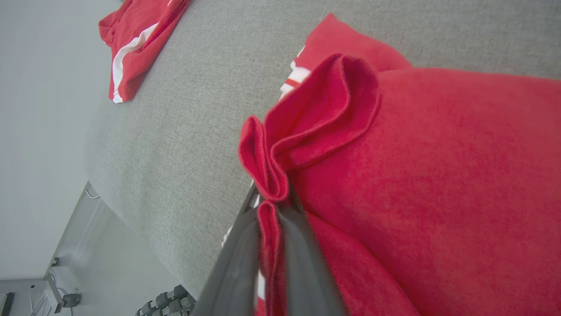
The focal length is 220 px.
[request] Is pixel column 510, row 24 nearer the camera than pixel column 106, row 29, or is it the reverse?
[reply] Pixel column 510, row 24.
